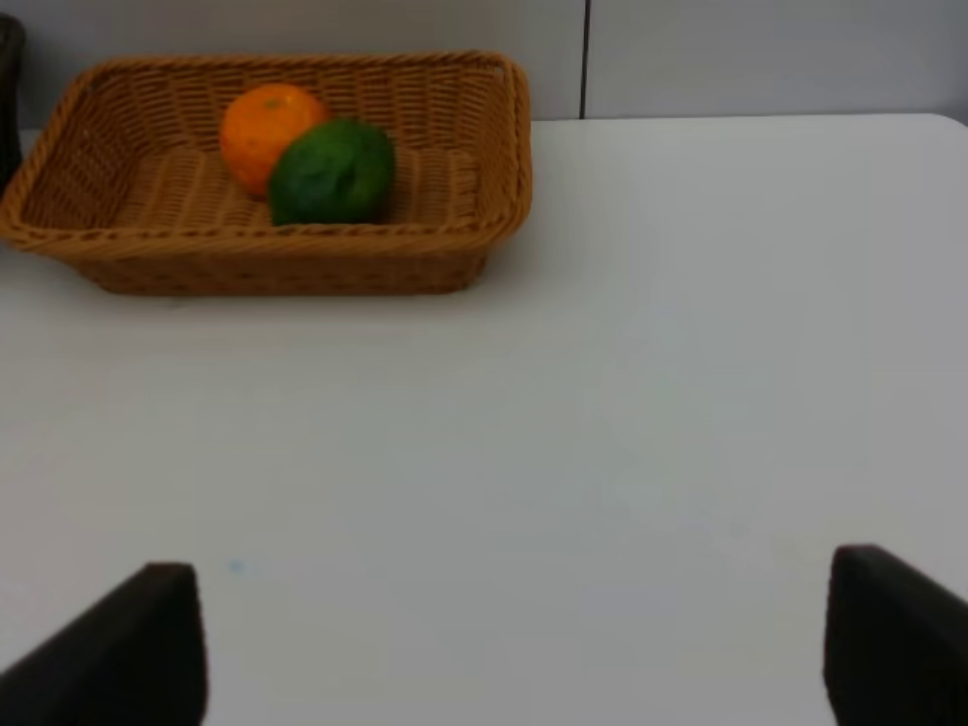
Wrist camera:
Side offset from my fingertips to the green lime-like fruit at x=335, y=174? I need it in cm.
7.6 cm left

Camera-to-green lime-like fruit at x=335, y=174 range? I need it in cm.
52.3 cm

